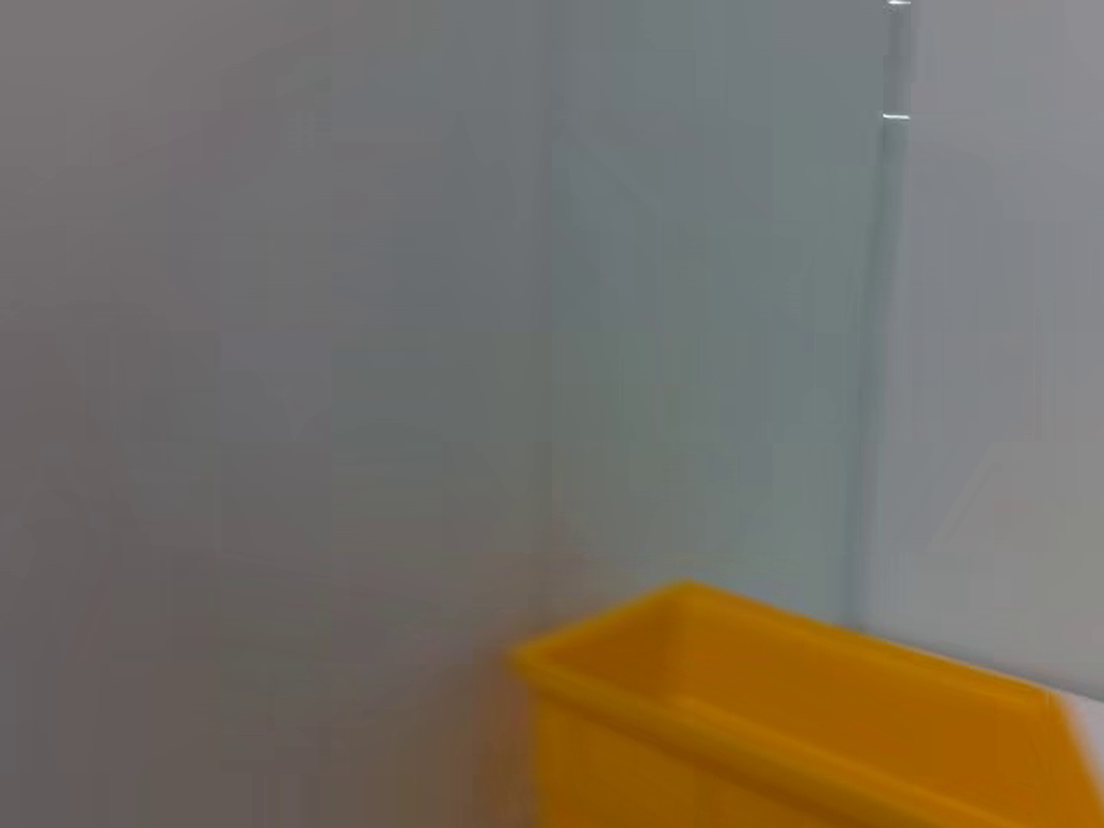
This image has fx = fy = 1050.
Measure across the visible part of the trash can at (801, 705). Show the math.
Real size ≈ 22.0 cm
Edges: (530, 705), (1063, 705)
Apparent size = 1063 - 530 = 533 px
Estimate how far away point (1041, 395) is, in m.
0.742
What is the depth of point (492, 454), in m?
0.465
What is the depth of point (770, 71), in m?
0.615
